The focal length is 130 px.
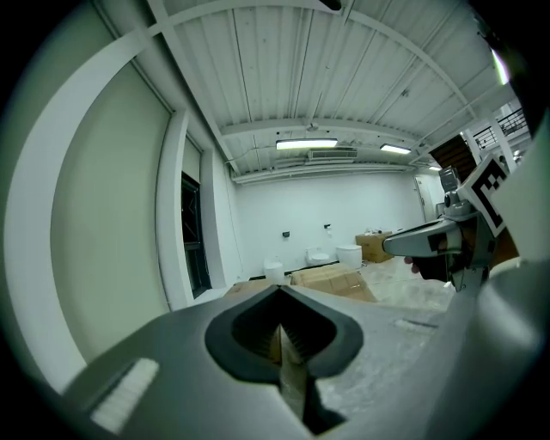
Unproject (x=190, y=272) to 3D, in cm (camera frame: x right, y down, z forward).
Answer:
(-108.6, 65.5, 142.3)

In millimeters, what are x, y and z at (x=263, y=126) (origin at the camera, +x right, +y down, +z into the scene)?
(-181, -1423, 1686)

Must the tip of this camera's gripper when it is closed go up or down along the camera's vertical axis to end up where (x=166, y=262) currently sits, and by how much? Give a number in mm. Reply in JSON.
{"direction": "down", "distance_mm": 259}

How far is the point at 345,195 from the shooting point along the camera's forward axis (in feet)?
10.18

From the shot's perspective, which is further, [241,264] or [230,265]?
[241,264]

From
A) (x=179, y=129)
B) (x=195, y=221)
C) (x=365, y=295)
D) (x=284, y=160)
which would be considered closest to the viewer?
(x=365, y=295)

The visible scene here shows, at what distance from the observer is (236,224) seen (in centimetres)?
262.4

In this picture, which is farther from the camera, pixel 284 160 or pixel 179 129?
pixel 284 160

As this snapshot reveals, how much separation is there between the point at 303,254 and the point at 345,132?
9.001 ft

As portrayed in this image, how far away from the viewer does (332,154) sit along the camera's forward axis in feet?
8.28

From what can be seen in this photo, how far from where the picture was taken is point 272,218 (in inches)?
118.73

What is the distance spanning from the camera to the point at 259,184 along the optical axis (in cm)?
313.0

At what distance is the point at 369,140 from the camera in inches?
88.04

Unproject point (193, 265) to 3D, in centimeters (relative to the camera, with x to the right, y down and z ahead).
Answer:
(-107.5, 57.4, 150.1)

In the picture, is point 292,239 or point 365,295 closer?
point 365,295

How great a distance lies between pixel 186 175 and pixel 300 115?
1886 mm

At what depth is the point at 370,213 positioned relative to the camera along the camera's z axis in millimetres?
3044

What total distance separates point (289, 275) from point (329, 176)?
8.811ft

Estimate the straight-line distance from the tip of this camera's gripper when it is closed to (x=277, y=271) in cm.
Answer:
238.8

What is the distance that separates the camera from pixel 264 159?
2.77 meters

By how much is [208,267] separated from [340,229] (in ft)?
9.55

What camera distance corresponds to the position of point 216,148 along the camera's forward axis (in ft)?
6.42

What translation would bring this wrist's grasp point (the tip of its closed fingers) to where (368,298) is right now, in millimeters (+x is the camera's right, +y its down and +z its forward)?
(631, 478, 595)

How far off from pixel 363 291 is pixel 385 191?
381.4cm

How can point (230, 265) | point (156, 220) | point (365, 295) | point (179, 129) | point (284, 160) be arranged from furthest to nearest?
point (284, 160), point (230, 265), point (179, 129), point (156, 220), point (365, 295)

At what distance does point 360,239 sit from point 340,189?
53.32 inches

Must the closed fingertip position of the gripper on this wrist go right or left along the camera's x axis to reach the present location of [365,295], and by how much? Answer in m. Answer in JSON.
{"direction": "right", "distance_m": 0.622}
